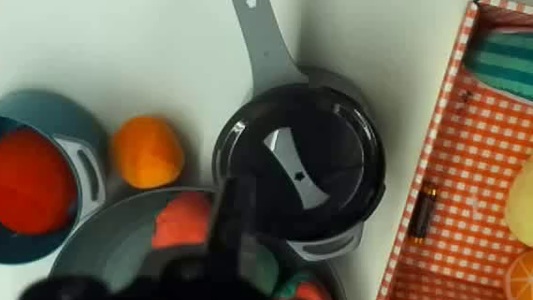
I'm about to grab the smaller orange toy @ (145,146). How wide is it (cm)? 4.8 cm.
